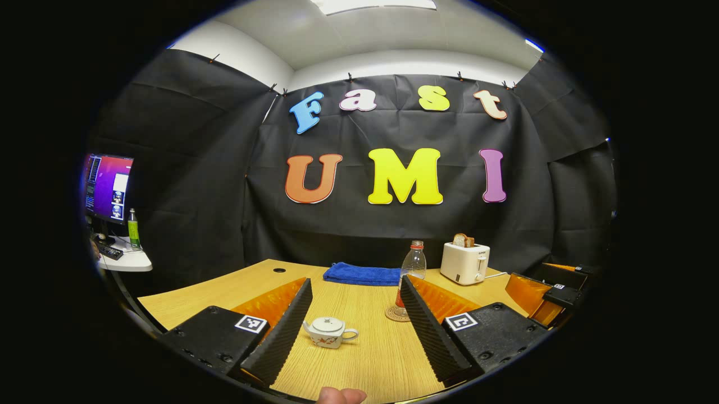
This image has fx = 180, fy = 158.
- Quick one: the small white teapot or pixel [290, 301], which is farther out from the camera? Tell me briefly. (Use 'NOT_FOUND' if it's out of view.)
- The small white teapot, it's more distant.
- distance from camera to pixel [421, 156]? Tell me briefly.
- 745 mm or so.
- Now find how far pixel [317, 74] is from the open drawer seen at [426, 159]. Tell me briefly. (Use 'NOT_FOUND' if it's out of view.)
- NOT_FOUND
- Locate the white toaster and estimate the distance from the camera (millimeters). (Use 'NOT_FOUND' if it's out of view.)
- [464, 262], 487 mm
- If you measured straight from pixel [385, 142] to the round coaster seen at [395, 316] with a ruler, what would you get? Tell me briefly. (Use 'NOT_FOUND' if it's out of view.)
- Just about 788 mm.
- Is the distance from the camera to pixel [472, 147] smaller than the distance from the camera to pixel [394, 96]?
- yes
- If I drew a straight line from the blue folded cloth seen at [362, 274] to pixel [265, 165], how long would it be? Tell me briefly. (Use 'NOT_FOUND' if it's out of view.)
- About 806 mm, straight-line.
